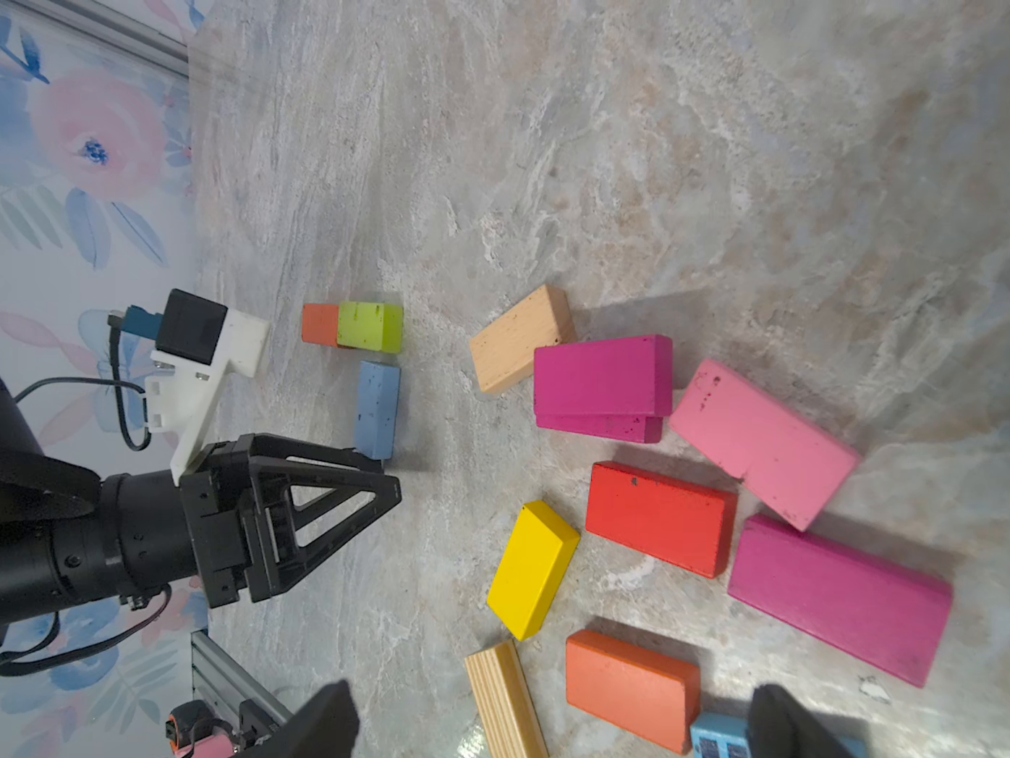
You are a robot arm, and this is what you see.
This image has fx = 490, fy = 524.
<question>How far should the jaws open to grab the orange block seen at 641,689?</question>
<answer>About 3.4 centimetres, judging by the image.</answer>
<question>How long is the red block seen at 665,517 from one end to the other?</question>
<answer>Somewhere around 6.2 centimetres.</answer>
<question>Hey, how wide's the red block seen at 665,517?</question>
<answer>Somewhere near 3.2 centimetres.</answer>
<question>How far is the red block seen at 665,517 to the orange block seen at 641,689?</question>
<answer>7.1 centimetres</answer>
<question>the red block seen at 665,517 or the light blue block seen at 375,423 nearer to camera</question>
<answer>The red block is closer.</answer>
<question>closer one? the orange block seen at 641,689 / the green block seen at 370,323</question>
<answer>Closer: the orange block</answer>
